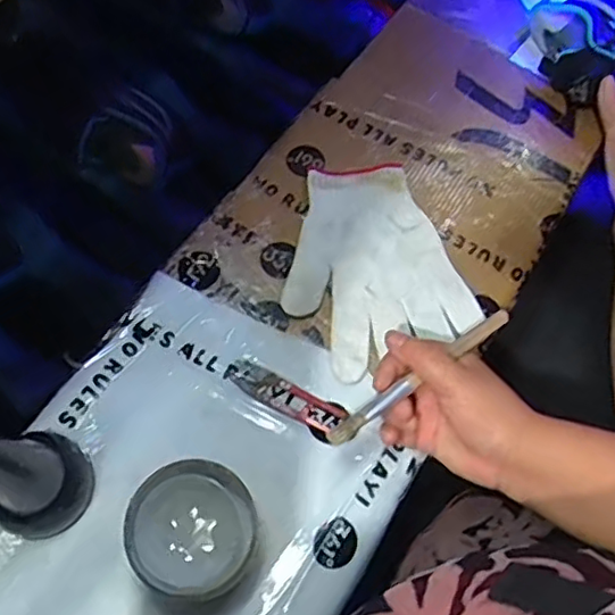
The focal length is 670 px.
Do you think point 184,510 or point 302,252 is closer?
point 184,510

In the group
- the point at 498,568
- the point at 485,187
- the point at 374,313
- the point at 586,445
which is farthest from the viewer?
the point at 485,187

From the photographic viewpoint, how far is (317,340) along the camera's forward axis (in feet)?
1.73

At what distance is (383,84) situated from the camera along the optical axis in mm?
642

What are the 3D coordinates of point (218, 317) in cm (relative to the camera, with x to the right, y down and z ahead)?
(-7.0, 0.8, 52.9)

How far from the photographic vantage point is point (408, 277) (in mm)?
554

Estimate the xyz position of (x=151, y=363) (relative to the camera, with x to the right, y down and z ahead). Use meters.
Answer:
(-0.118, 0.042, 0.511)

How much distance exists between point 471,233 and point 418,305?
0.283ft

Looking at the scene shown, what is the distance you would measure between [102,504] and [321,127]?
370mm

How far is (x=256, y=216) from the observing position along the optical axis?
0.57 meters

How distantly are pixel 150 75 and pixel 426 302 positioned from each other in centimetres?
35.8

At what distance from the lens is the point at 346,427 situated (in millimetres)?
441

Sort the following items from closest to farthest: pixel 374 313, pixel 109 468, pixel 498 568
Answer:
pixel 498 568, pixel 109 468, pixel 374 313

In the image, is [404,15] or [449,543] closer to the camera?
[449,543]

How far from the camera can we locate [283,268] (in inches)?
21.68

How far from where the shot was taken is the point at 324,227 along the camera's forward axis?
56.9 cm

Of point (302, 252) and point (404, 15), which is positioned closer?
point (302, 252)

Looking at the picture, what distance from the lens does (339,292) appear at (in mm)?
543

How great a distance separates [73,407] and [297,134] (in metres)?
0.31

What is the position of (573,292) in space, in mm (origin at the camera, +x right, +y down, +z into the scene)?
(265, -15, 674)

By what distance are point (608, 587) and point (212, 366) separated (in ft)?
0.97

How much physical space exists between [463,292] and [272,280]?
0.16 m

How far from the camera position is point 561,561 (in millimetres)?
374
